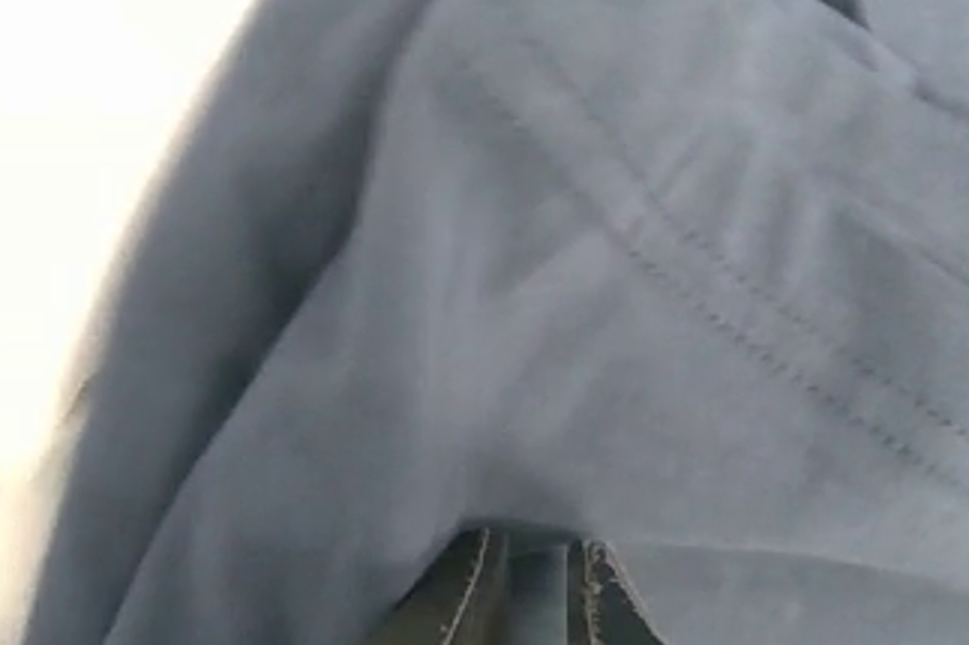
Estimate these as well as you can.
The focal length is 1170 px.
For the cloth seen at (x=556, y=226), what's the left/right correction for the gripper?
0.3 cm to the right
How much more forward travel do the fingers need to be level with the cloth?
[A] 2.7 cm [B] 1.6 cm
A
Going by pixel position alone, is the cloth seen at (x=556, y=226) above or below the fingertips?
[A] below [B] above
B
